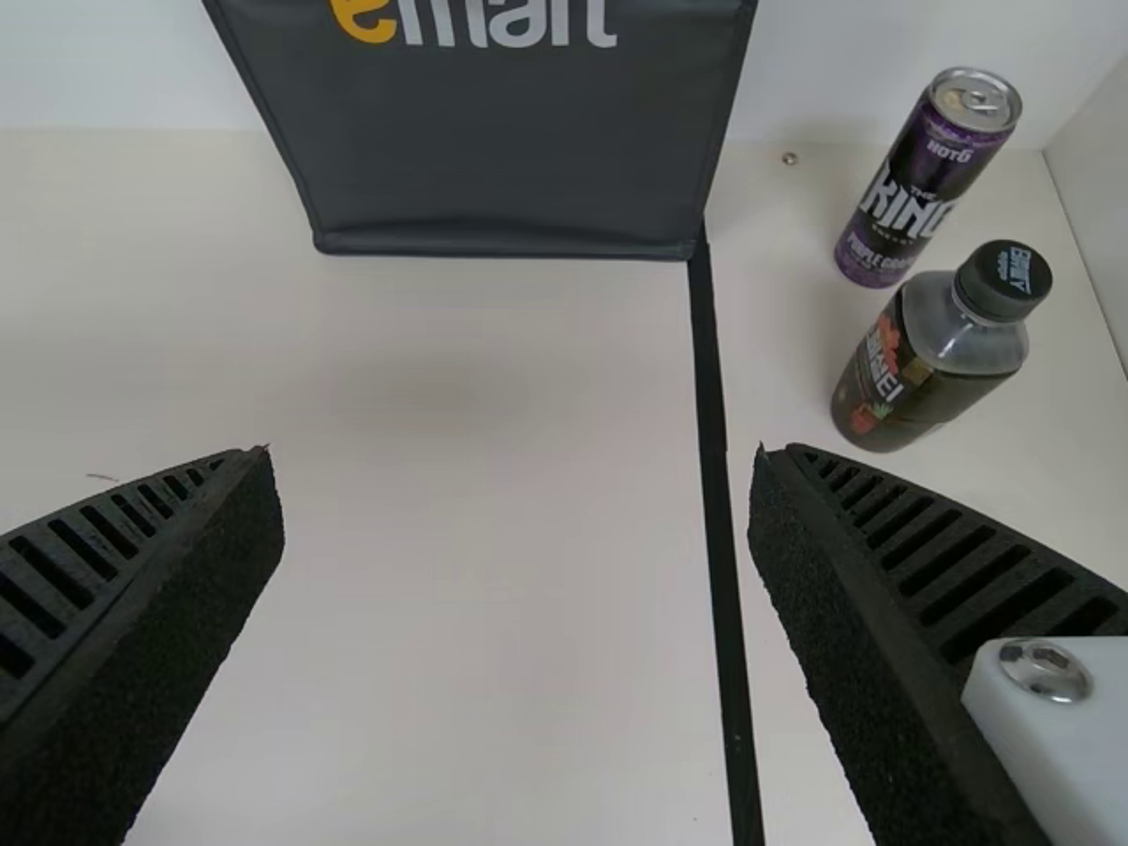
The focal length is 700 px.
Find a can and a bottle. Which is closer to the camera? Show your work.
Can: at (964, 115), depth ≈ 40.3 cm
Bottle: at (945, 342), depth ≈ 36.4 cm
Comparison: 36.4 < 40.3
Answer: bottle
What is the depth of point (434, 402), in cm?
48.2
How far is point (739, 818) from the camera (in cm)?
37.8
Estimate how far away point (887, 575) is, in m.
0.081
